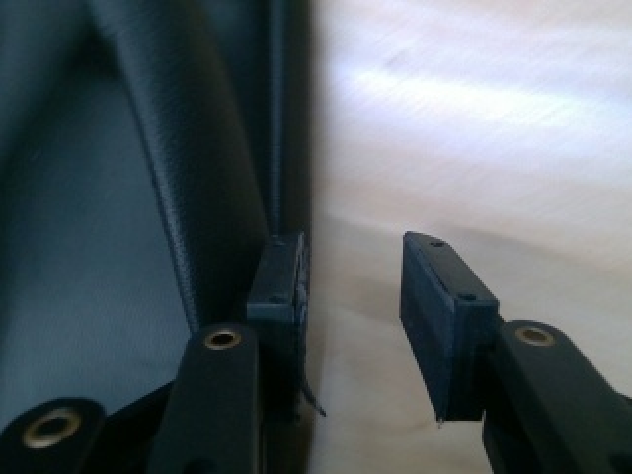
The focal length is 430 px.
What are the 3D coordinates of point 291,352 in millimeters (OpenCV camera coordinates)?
(-4, 19, 72)

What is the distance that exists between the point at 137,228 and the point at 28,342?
0.055 metres

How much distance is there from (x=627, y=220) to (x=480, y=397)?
84mm

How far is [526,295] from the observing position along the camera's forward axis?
0.124 metres

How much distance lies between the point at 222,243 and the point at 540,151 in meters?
0.097

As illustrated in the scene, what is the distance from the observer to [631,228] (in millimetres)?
121

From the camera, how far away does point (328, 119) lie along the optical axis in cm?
13.9

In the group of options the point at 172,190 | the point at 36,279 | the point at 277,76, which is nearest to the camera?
the point at 172,190

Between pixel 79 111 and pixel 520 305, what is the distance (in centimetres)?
15.8

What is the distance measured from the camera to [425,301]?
0.274ft

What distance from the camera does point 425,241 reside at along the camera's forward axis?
0.095m

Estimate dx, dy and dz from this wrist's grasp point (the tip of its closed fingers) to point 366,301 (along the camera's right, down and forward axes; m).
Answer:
(0.006, 0.013, 0.019)

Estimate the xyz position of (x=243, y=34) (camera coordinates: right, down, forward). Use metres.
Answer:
(-0.022, -0.061, 0.130)

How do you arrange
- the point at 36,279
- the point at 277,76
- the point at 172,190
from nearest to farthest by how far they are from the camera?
the point at 172,190, the point at 277,76, the point at 36,279

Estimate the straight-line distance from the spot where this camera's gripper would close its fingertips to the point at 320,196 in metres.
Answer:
0.032

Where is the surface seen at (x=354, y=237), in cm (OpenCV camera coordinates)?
(1.2, 0.0, 13.4)

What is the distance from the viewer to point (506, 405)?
0.214 ft

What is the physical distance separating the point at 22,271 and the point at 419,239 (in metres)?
0.137

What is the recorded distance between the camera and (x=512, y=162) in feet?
0.421

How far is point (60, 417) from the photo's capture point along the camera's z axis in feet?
0.189

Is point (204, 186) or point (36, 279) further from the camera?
point (36, 279)

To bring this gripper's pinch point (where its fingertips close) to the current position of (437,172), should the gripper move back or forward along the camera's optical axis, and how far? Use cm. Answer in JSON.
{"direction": "forward", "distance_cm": 1.9}

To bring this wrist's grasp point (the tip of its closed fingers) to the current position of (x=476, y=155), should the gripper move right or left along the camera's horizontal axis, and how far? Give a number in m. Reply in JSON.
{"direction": "right", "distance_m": 0.039}

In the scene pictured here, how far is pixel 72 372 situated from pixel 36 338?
1.9 cm

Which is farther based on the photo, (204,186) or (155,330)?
(155,330)

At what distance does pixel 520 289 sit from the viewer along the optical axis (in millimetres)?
125

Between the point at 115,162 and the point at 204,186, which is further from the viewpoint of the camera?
the point at 115,162
